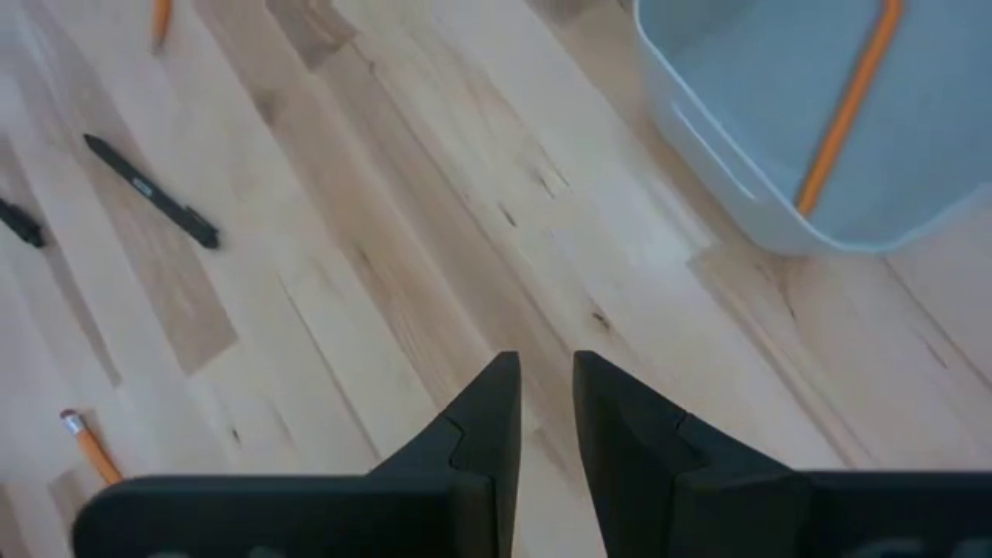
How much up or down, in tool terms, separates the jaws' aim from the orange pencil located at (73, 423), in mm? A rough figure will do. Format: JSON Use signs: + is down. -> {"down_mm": 150}
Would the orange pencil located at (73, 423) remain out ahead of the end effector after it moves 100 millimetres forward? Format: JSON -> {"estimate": true}
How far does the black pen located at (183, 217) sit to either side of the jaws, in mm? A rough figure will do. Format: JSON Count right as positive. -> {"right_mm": -216}
